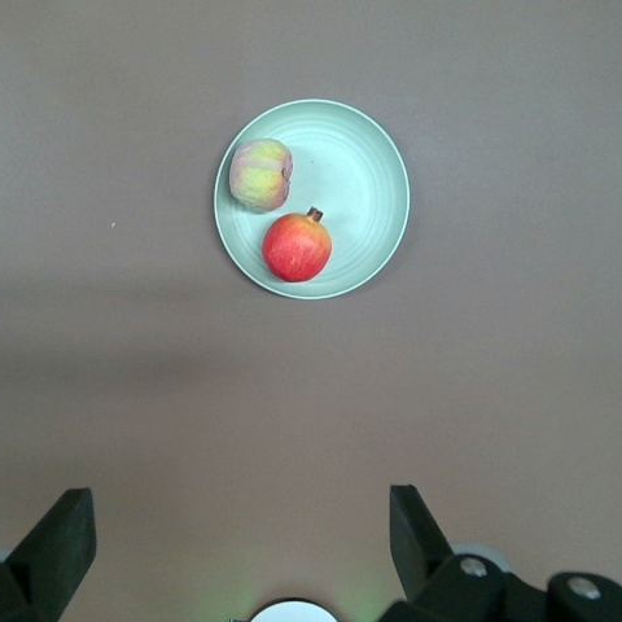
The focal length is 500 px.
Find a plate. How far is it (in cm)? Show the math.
Location: (347, 167)
Opposite edges: (312, 100), (312, 298)
Size in pixels = 298 - 100 = 198 px
Actual size ≈ 22.6 cm
Distance from the camera = focal length × actual size / size in pixels = 500 × 22.6 / 198 = 57.1 cm
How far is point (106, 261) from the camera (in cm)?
60.9
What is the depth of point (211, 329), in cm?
62.6
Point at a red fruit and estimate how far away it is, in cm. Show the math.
Location: (296, 249)
Opposite edges: (265, 258), (330, 235)
Size in pixels = √((330 - 265)² + (258 - 235)²) = 69 px
Actual size ≈ 7.5 cm
Distance from the camera = focal length × actual size / size in pixels = 500 × 7.5 / 69 = 54.3 cm
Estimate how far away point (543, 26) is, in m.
0.56
